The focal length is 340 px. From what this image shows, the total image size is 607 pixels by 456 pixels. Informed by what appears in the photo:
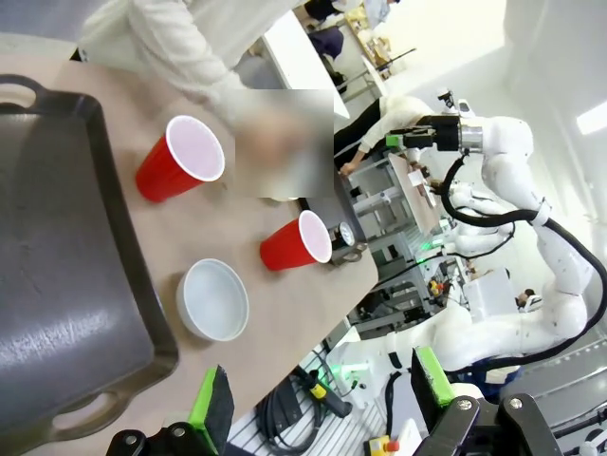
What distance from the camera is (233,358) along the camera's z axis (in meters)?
0.482

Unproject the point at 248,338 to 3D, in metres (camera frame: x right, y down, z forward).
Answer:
(-0.099, 0.147, 0.523)

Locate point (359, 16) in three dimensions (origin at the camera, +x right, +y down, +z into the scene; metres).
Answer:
(0.544, -2.515, 3.159)

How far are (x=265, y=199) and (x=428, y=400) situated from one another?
24.08 inches

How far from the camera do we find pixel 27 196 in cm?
27.1

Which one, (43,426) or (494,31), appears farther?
(494,31)

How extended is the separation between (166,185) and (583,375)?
3543mm

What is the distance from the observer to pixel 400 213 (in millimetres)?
2621

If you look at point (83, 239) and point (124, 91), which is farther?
point (124, 91)

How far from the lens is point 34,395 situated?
22.4 cm

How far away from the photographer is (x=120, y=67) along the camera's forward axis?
0.452 metres

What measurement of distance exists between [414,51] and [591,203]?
2548 mm

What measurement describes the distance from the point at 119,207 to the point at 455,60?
398.7 centimetres

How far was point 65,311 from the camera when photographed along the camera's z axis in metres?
0.286

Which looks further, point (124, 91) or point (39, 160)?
point (124, 91)

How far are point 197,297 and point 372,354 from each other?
68.0 cm

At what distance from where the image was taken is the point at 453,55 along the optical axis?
3215 millimetres

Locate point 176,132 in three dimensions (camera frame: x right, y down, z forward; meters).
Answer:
(-0.171, -0.145, 0.399)

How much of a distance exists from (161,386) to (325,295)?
1.541ft

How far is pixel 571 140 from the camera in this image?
104.27 inches

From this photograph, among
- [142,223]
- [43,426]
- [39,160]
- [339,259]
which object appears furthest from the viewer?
[339,259]

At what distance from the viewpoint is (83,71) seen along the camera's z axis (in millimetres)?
363

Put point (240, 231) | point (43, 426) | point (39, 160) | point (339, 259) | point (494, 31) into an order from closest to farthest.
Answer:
point (43, 426) < point (39, 160) < point (240, 231) < point (339, 259) < point (494, 31)
